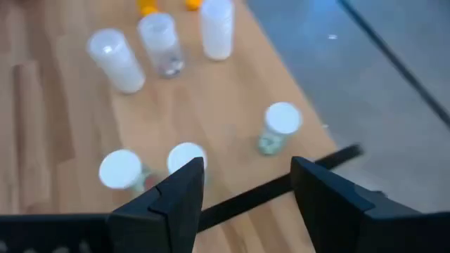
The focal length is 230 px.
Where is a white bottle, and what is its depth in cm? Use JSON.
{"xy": [219, 34], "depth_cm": 22.8}
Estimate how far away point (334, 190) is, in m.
0.071
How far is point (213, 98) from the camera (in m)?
0.248
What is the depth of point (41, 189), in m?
0.344
